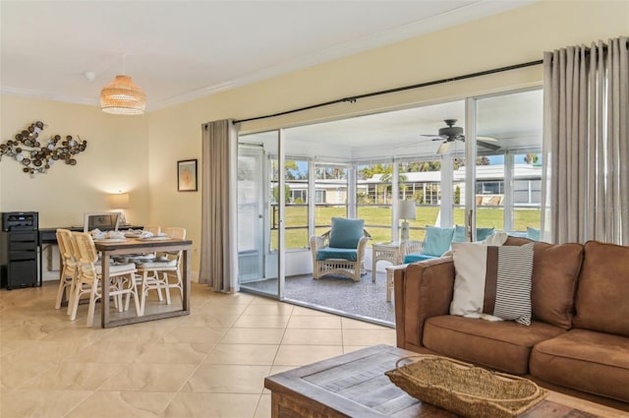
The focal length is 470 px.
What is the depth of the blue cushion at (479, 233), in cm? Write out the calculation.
Edge pixels: (453, 233), (493, 232)
Actual size ≈ 32.1 cm
Apparent size = √((493 - 453)² + (233 - 232)²) = 40 px
Distance = focal length × actual size / apparent size = 470 × 32.1 / 40 = 377.2 cm
